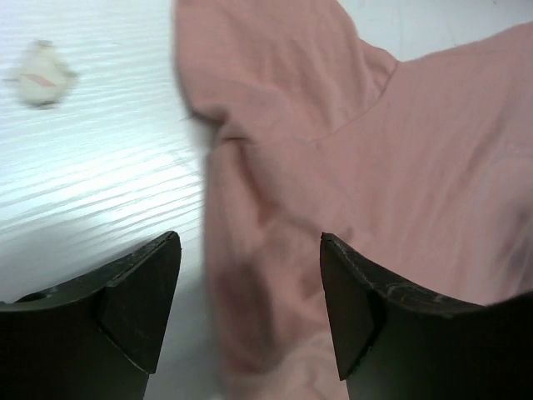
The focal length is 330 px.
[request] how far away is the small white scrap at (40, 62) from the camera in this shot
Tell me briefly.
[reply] The small white scrap at (40, 62) has a depth from the camera of 14.8 centimeters.
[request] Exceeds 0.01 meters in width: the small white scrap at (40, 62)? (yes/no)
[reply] yes
